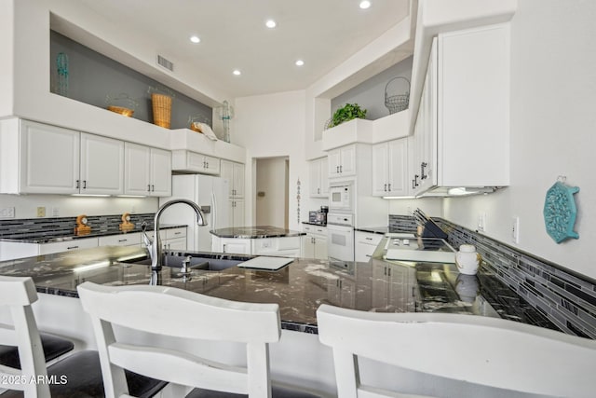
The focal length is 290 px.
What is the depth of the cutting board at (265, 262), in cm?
163.5
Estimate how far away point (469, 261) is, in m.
1.414
